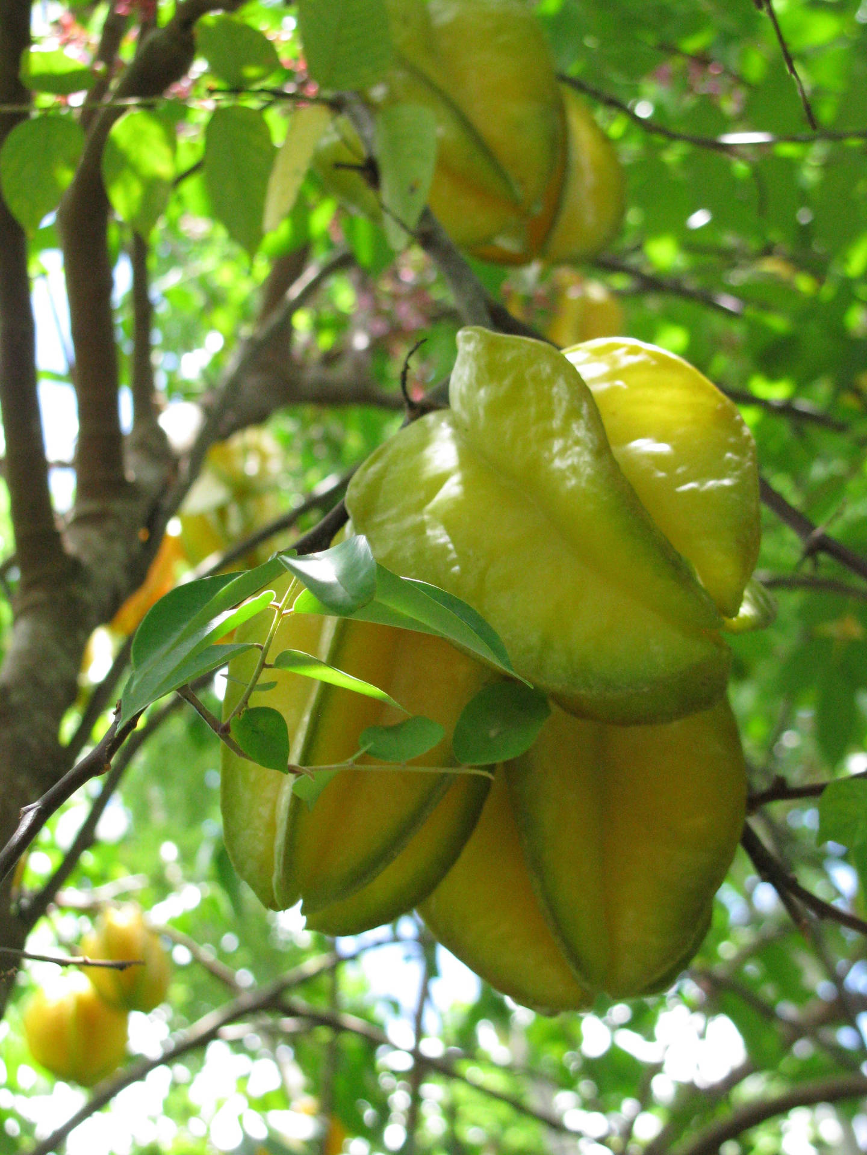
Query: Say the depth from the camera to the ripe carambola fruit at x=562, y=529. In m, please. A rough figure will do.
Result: Along the camera's viewing axis, the ripe carambola fruit at x=562, y=529 is 0.32 m out.
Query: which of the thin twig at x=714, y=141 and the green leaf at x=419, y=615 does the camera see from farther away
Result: When the thin twig at x=714, y=141 and the green leaf at x=419, y=615 are compared by camera distance, the farther is the thin twig.
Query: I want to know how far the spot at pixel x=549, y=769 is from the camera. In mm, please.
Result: From the lens, the spot at pixel x=549, y=769 is about 327 mm away.
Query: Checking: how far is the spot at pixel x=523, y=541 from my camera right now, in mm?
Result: The distance from the camera to the spot at pixel x=523, y=541 is 316 mm.
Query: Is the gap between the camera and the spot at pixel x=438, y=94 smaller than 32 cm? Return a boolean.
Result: false
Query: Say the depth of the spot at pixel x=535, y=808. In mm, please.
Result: From the lens, the spot at pixel x=535, y=808 is about 324 mm away.
